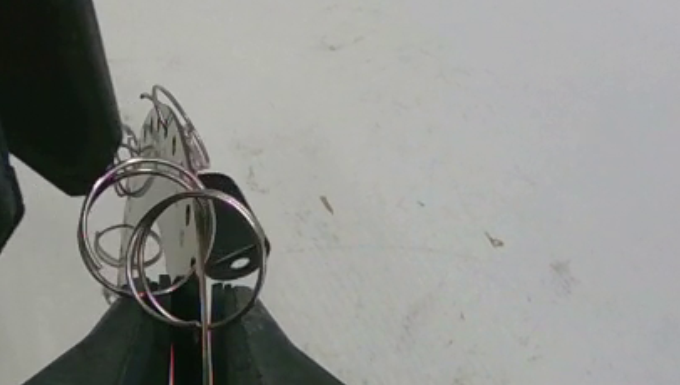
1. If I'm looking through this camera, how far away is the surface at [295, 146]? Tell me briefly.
Depth: 42.2 centimetres.
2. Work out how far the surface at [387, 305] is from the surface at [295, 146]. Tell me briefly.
Straight line: 10.8 centimetres.
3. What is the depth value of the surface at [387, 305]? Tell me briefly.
It's 37.4 centimetres away.
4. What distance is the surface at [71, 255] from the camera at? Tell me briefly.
34.7 centimetres or so.
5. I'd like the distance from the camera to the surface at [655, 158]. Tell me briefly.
It's 48.3 centimetres away.
